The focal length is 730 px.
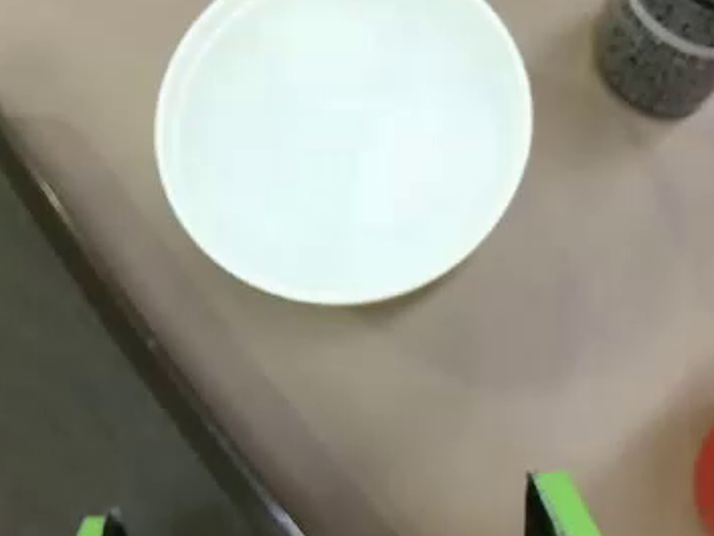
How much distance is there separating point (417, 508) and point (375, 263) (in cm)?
8.3

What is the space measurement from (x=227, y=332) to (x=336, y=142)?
75mm

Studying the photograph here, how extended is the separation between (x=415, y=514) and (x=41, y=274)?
0.153 m

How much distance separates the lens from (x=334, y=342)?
0.243 metres

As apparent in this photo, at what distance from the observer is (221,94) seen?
24.8 centimetres

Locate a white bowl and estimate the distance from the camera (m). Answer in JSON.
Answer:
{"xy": [344, 124], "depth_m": 0.252}

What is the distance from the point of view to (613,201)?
25.8 cm

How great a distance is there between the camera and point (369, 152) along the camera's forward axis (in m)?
0.250

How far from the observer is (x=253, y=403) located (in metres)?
0.238

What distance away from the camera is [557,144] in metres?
0.260

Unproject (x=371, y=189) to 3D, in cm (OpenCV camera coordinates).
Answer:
(0.5, -2.6, 24.6)

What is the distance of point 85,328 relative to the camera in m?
0.238

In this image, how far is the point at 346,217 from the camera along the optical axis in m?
0.244

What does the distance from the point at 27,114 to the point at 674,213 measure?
0.247 m

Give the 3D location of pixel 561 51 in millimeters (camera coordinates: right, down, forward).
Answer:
(80, -82, 267)
